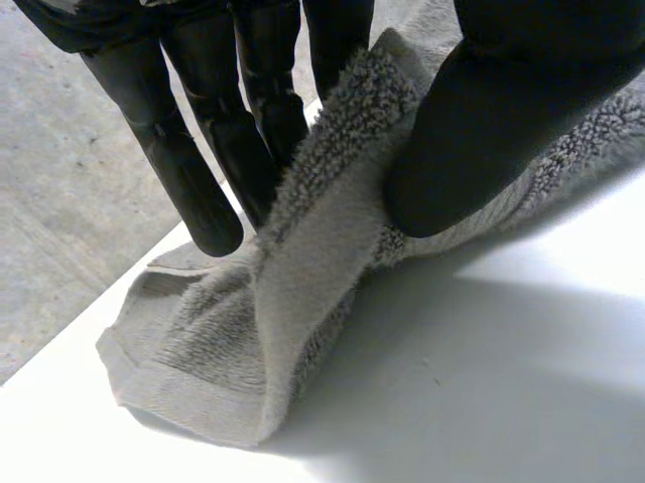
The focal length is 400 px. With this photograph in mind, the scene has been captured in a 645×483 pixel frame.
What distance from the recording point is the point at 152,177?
608 millimetres

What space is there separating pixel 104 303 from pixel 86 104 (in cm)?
28.4

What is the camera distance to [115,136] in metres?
0.579

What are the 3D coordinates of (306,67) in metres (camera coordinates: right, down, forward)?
(-0.033, -0.355, 0.790)

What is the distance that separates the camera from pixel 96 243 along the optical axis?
22.05 inches

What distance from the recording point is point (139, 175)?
0.597 m

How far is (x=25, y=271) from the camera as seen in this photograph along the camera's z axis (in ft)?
1.675

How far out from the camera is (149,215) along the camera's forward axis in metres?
0.605

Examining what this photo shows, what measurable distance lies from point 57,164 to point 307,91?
46.3 cm

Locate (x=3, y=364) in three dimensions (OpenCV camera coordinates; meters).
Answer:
(-0.403, 0.152, 0.495)

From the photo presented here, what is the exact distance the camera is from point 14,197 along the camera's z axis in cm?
50.6

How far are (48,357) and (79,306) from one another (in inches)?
4.52

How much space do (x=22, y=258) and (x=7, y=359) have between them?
5.11 inches

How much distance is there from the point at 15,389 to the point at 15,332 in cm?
12.3

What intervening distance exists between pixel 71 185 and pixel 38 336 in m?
0.207

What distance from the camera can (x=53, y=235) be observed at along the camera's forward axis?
0.530 metres

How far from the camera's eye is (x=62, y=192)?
538mm

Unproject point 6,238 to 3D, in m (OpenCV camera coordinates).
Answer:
(-0.404, -0.007, 0.500)
